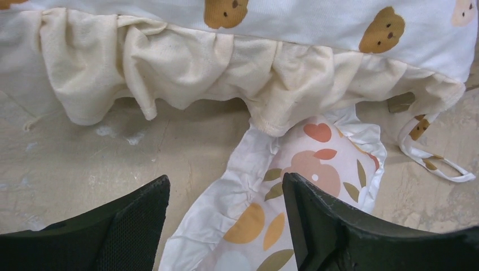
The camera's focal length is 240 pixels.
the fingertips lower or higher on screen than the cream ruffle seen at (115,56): Lower
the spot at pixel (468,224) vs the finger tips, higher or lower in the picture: Lower
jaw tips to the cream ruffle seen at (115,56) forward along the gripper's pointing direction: 8 centimeters
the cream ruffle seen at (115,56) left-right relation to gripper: Left
